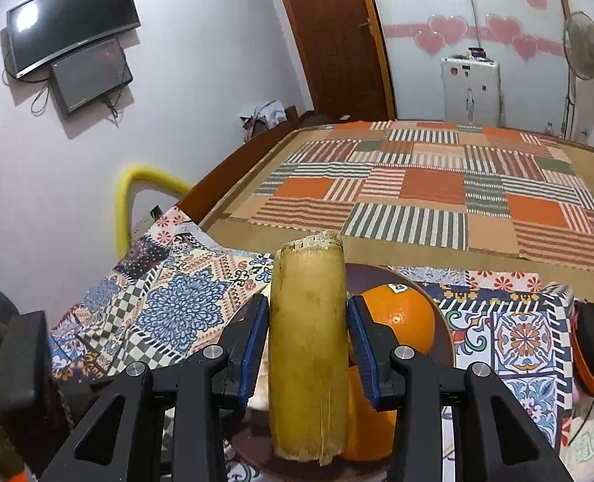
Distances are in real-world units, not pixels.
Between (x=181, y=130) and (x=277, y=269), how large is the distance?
1545mm

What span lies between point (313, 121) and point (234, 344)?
9.149 feet

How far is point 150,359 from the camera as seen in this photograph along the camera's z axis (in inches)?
9.71

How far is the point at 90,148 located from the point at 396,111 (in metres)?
1.978

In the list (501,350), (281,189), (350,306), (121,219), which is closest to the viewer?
(350,306)

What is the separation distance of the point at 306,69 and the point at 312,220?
2.337 m

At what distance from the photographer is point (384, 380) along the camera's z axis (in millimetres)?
68

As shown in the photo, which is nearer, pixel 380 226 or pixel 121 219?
pixel 380 226

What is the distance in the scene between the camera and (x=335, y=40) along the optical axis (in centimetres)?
192.8

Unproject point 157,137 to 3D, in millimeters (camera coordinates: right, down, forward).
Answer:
(-764, -563, 1208)

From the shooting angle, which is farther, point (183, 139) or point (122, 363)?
point (183, 139)

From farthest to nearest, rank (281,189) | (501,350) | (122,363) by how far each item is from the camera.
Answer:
(281,189), (122,363), (501,350)

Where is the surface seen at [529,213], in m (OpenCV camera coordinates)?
(0.572, -0.068, 0.454)

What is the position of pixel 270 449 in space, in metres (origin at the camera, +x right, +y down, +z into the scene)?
(-0.020, 0.146, 0.140)

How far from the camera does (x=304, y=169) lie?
0.899 meters

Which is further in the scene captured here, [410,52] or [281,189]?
[410,52]

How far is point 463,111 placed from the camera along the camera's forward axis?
118.1cm

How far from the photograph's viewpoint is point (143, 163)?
1160 millimetres

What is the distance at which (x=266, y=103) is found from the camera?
179.5 cm

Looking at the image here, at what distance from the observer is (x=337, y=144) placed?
3.280 feet

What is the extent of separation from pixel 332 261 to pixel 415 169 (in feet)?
2.372

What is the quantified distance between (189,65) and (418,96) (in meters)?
1.579

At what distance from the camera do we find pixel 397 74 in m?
1.500
